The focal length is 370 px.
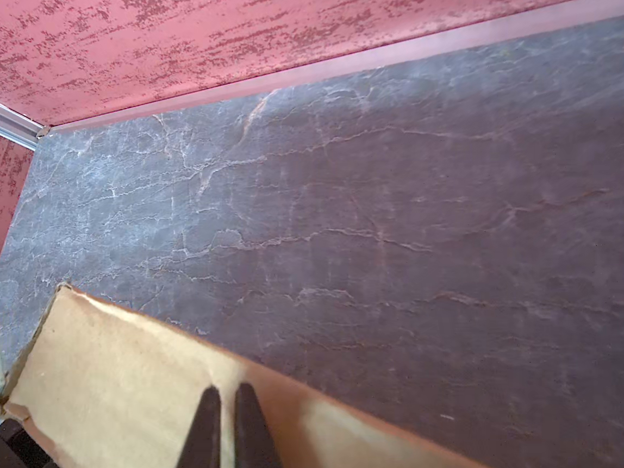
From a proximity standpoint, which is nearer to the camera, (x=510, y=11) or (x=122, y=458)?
(x=122, y=458)

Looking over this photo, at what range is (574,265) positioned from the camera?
22.0 centimetres

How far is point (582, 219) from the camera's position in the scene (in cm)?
22.4

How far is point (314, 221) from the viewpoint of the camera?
0.916ft

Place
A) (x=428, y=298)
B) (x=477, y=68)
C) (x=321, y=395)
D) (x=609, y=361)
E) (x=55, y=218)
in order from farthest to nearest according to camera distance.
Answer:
1. (x=55, y=218)
2. (x=477, y=68)
3. (x=428, y=298)
4. (x=609, y=361)
5. (x=321, y=395)

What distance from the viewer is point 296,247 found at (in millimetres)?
280

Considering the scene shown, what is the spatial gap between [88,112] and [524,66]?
20.23 inches

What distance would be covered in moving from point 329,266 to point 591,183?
14.2 cm

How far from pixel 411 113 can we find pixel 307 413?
0.224 meters

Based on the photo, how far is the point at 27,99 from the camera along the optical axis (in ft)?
1.470

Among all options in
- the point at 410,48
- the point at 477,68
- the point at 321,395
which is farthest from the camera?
the point at 410,48

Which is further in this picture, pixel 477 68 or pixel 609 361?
pixel 477 68

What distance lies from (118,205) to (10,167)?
33.6 centimetres

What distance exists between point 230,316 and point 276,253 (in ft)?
0.195

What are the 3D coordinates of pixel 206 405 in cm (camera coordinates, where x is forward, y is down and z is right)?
(8.4, 3.7, -2.5)

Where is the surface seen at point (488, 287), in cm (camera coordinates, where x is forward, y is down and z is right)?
(23.1, 2.6, 9.1)

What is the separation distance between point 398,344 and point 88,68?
40.8 cm

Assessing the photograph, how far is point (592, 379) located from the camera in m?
0.208

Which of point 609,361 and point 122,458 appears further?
point 609,361

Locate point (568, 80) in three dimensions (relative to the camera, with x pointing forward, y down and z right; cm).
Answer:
(24.1, -8.2, 13.9)

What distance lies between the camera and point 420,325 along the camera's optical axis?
0.238 metres

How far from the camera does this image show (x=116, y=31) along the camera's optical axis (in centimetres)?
30.5

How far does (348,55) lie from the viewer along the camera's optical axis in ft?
1.034
